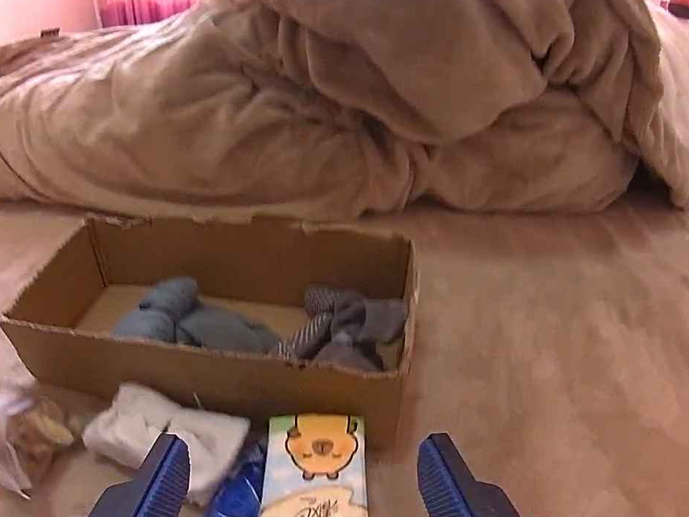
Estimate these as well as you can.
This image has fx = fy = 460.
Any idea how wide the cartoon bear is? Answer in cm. 3.4 centimeters.
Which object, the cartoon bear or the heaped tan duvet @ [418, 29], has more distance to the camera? The heaped tan duvet.
